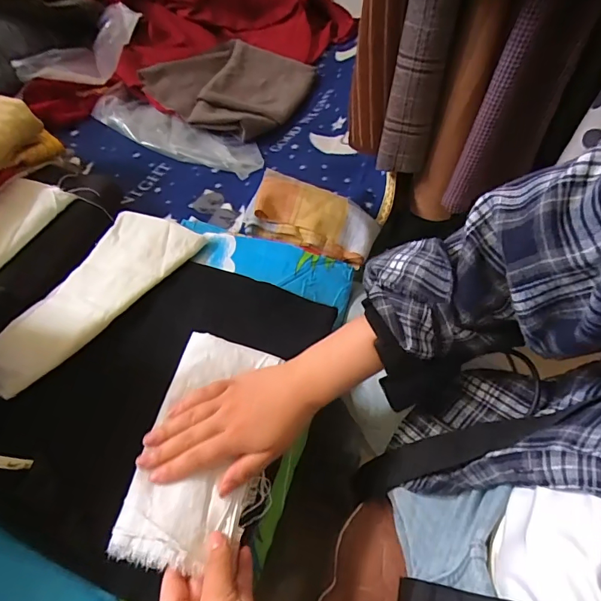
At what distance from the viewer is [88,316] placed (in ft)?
1.518

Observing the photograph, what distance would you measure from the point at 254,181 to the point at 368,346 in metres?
0.424

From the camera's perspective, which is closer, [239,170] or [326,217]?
[326,217]

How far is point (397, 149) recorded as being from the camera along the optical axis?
2.028 ft

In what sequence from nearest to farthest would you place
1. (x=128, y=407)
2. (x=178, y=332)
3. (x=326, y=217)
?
(x=128, y=407) < (x=178, y=332) < (x=326, y=217)

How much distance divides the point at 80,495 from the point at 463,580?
301 mm

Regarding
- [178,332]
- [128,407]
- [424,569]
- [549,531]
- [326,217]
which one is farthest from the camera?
[326,217]

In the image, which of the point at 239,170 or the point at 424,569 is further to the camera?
the point at 239,170

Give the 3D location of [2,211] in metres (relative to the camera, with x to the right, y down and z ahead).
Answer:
(-0.377, -0.113, 0.552)

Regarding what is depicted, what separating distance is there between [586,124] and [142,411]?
0.622 metres

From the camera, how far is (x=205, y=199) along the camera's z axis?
0.679 metres

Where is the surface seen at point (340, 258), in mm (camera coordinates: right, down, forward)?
(54, -56, 590)

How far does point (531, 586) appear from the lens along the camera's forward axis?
24.8 cm

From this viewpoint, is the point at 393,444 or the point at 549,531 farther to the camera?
the point at 393,444

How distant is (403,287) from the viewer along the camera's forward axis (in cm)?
34.6

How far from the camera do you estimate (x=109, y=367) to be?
433mm

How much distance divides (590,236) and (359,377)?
0.638 ft

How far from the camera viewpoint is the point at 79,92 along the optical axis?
0.773m

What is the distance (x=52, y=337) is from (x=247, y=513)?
0.265 meters

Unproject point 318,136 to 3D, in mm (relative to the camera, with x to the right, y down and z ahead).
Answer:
(33, -296, 790)

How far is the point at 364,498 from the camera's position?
0.464 m

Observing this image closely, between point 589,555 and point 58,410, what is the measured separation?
1.339ft

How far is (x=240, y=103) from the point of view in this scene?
0.811 metres
